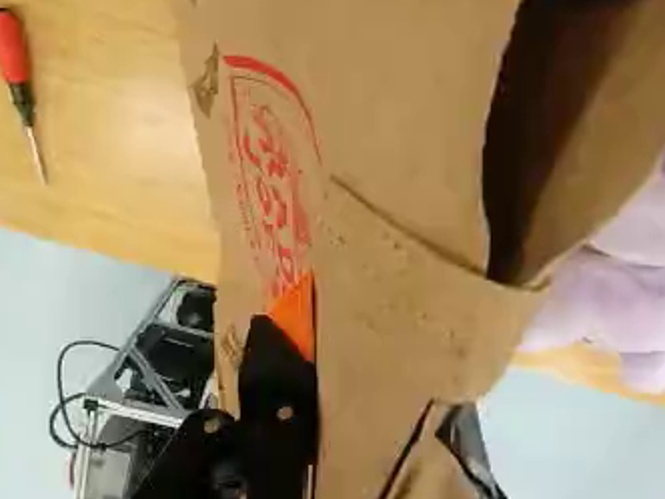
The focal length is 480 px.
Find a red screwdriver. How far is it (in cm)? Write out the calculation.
Location: (7, 35)
Edges: (0, 8), (38, 177)
Size in pixels = √((38 - 0)² + (177 - 8)²) = 173 px
True size ≈ 16.4 cm
Distance = focal length × true size / size in pixels = 480 × 16.4 / 173 = 45.5 cm
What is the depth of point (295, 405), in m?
0.127
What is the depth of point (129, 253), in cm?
53.2
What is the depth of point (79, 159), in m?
0.500
